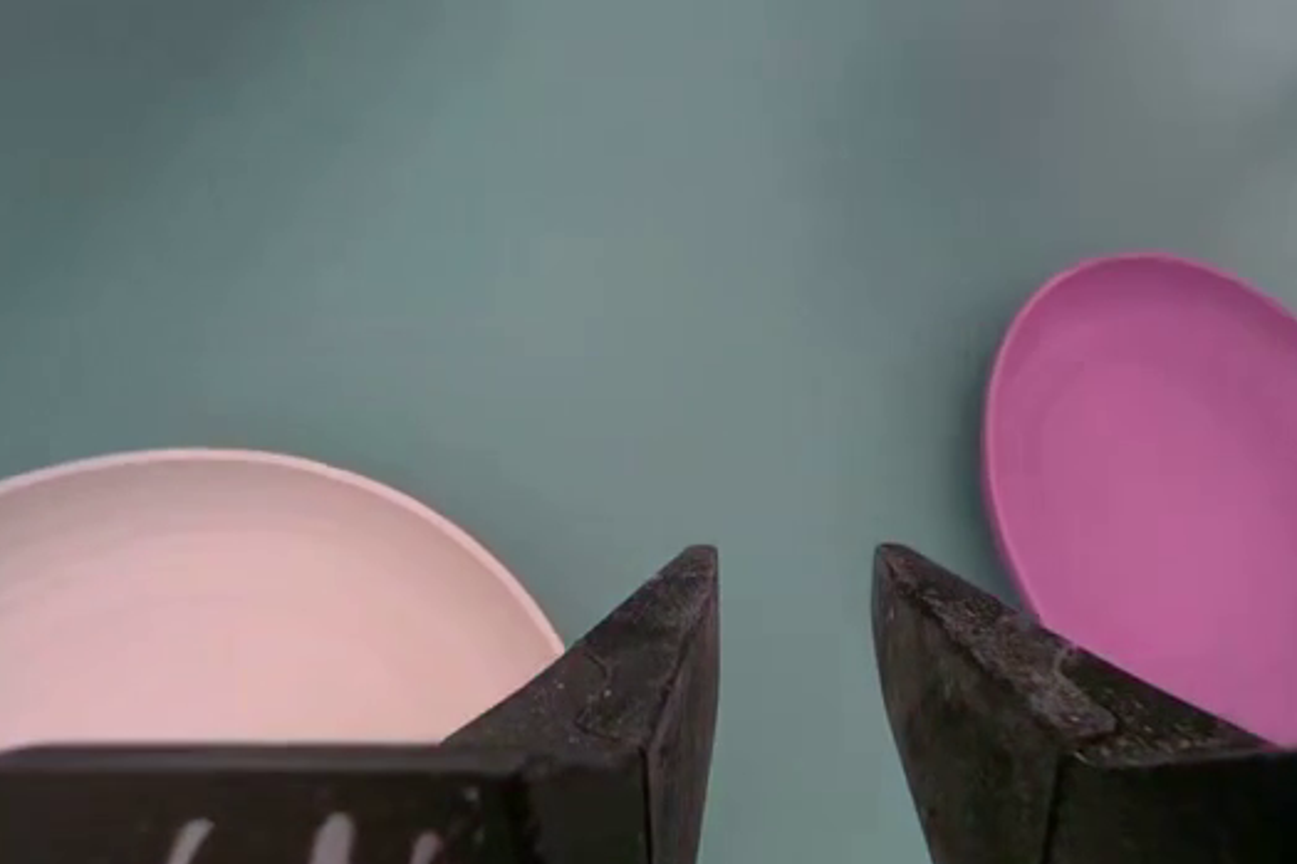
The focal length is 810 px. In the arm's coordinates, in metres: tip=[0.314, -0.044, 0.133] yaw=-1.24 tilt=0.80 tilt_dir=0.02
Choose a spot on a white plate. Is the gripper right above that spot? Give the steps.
White plate: at (209, 595)
Going straight down, the gripper lands at: (626, 695)
Gap right in the image ~ -0.107 m
Gap up in the image ~ 0.020 m
Image right, in the arm's axes = (cos(yaw), sin(yaw)) = (cos(-1.24), sin(-1.24)) = (0.325, -0.946)
Image up, in the arm's axes = (-sin(yaw), cos(yaw)) = (0.946, 0.325)
Move = gap right * image right + gap up * image up = -0.107 * (0.325, -0.946) + 0.020 * (0.946, 0.325) = (-0.016, 0.108) m
Goal = tip + move = (0.314, -0.044) + (-0.016, 0.108) = (0.298, 0.064) m
Distance to move = sqrt((-0.016)**2 + 0.108**2) = 0.109 m
Lined up (within 0.02 m)? 0.109 >= 0.02, so no
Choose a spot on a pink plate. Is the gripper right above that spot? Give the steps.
Pink plate: at (1209, 506)
Going straight down, the gripper lands at: (626, 695)
Gap right in the image ~ 0.216 m
Gap up in the image ~ 0.074 m
Image right, in the arm's axes = (cos(yaw), sin(yaw)) = (cos(-1.24), sin(-1.24)) = (0.325, -0.946)
Image up, in the arm's axes = (-sin(yaw), cos(yaw)) = (0.946, 0.325)
Move = gap right * image right + gap up * image up = 0.216 * (0.325, -0.946) + 0.074 * (0.946, 0.325) = (0.140, -0.180) m
Goal = tip + move = (0.314, -0.044) + (0.140, -0.180) = (0.454, -0.224) m
Distance to move = sqrt(0.140**2 + (-0.180)**2) = 0.228 m
Lined up (within 0.02 m)? 0.228 >= 0.02, so no
